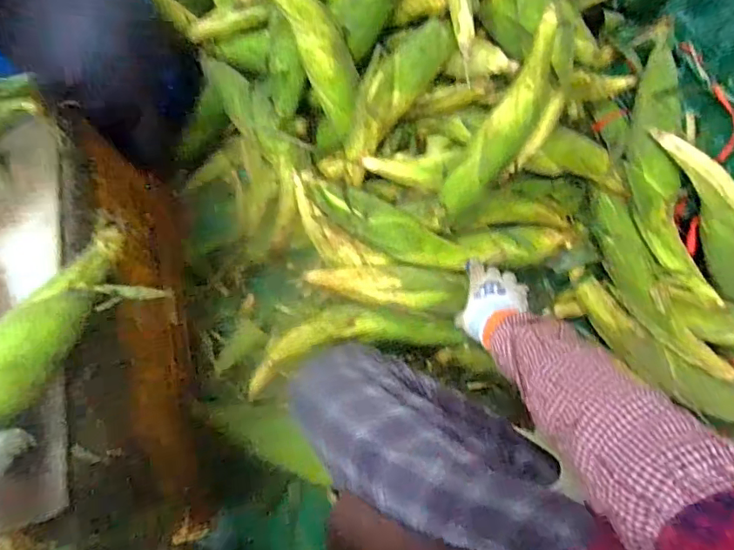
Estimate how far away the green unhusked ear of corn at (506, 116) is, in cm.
75.1
